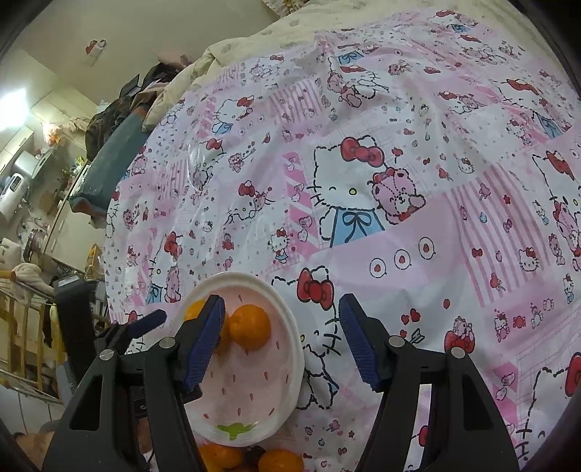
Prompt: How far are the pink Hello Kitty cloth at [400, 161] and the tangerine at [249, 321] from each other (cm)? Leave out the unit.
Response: 21.7

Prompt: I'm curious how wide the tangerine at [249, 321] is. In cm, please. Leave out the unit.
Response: 4.3

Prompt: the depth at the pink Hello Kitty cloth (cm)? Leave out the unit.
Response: 19.2

